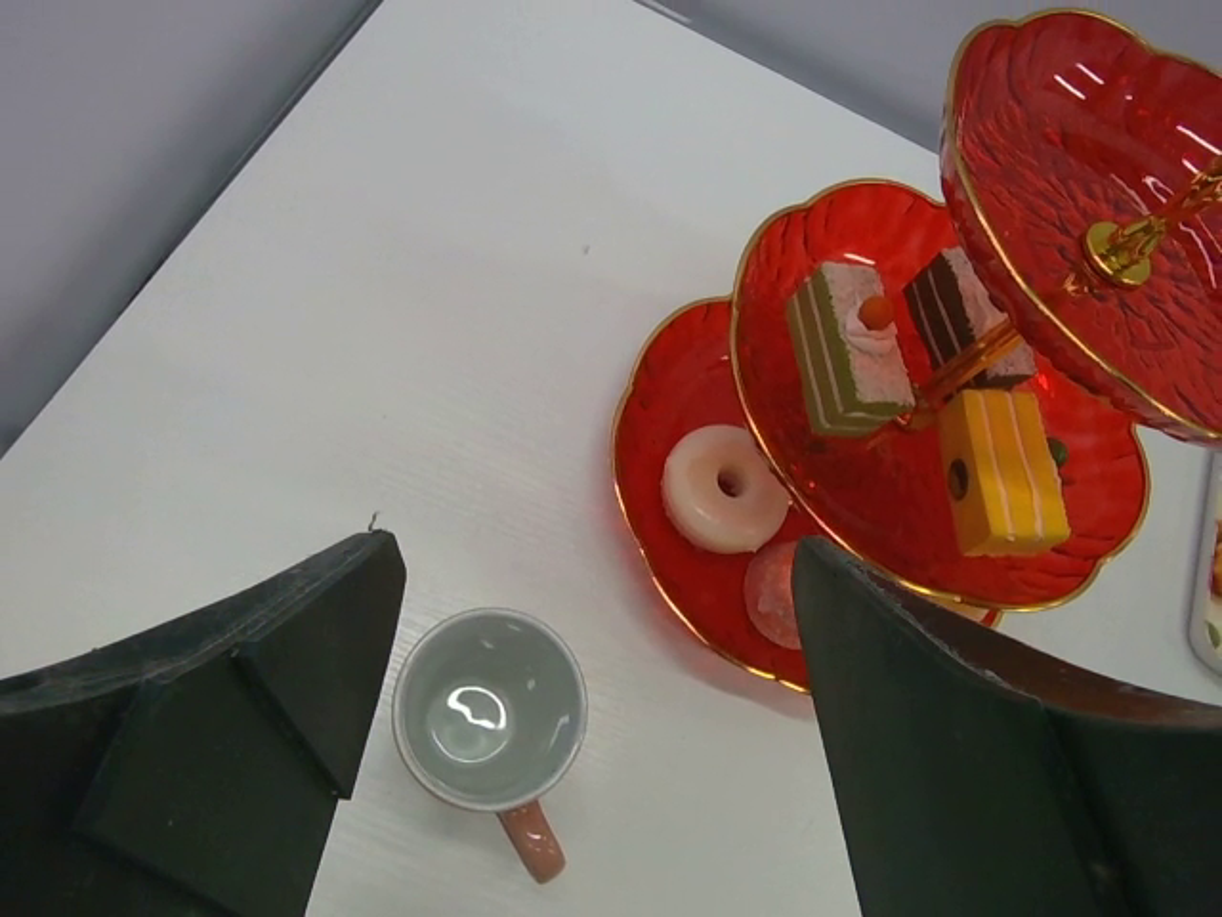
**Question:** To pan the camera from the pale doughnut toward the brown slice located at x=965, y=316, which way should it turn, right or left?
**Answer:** right

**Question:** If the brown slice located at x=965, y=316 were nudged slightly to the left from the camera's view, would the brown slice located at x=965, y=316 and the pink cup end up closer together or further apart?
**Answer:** closer together

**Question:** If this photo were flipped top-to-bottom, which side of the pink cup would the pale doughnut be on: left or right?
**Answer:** right

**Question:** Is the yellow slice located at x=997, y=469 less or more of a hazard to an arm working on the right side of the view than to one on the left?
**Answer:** more

